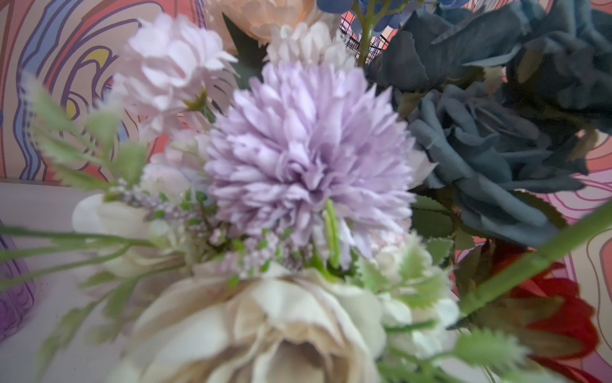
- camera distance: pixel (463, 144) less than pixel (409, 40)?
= yep
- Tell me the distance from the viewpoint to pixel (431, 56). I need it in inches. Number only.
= 5.2
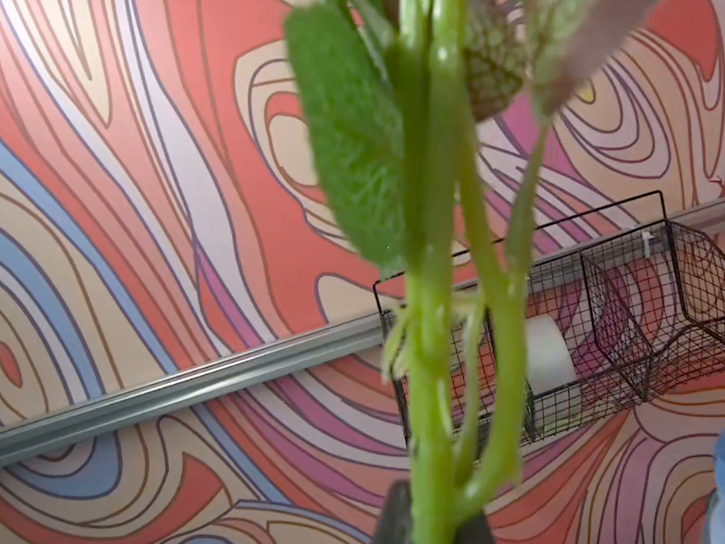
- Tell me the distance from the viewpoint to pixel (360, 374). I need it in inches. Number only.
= 25.9
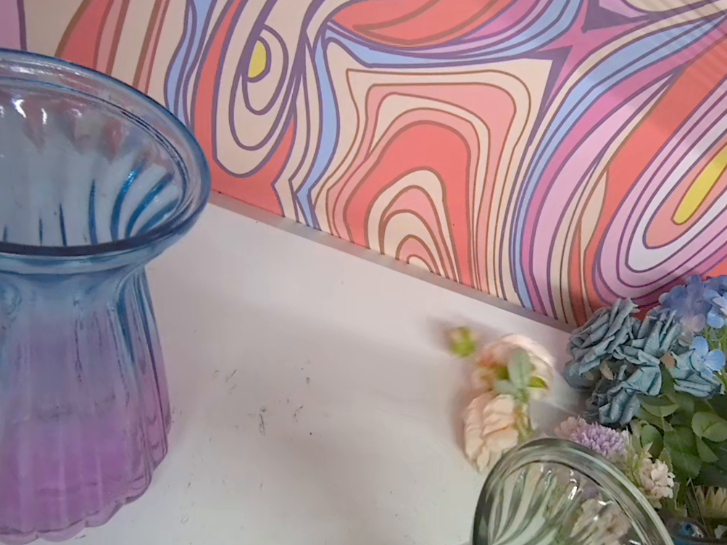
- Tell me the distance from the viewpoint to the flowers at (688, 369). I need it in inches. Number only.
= 17.9
